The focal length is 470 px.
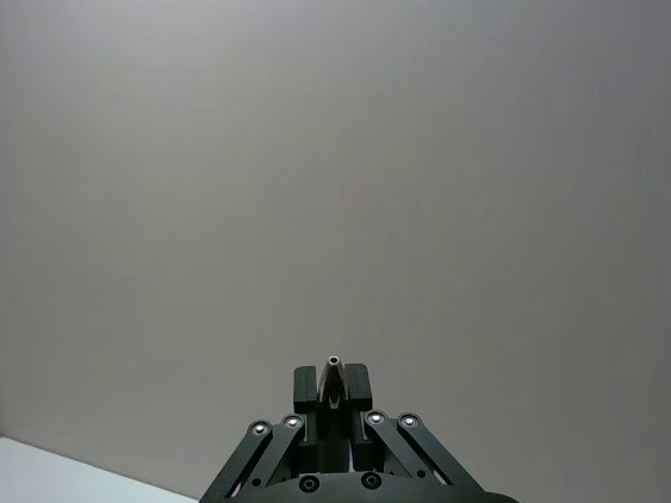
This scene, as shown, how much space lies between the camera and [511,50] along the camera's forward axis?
365 mm

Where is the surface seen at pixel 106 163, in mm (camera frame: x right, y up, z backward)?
(-292, 112, -583)

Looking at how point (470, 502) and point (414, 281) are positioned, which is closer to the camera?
point (470, 502)

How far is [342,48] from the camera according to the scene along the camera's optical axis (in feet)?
1.41

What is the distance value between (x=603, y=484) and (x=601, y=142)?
10.42 inches

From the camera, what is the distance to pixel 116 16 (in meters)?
0.55

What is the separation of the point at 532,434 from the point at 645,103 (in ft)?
0.88

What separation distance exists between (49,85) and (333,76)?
43.2 centimetres

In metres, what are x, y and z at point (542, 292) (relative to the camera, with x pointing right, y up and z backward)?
(0.165, -0.033, -0.380)

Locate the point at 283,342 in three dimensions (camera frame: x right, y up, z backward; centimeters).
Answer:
(-5.6, -9.7, -50.0)

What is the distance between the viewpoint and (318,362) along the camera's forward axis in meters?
0.48

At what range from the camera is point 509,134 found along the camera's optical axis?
0.38 metres

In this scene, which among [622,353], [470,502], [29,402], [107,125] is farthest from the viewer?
[29,402]

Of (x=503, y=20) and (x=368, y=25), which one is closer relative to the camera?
(x=503, y=20)

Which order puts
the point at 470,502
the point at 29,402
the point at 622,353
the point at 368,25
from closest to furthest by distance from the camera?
the point at 470,502
the point at 622,353
the point at 368,25
the point at 29,402

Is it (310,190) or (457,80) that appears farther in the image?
(310,190)

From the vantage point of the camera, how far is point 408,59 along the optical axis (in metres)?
0.40

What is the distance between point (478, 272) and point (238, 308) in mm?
262

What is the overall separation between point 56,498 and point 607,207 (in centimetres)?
68.5

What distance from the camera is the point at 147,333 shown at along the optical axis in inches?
23.18

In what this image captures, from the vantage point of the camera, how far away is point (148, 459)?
616 millimetres

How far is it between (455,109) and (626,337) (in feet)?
0.72

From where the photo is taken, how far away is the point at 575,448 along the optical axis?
38.3 centimetres
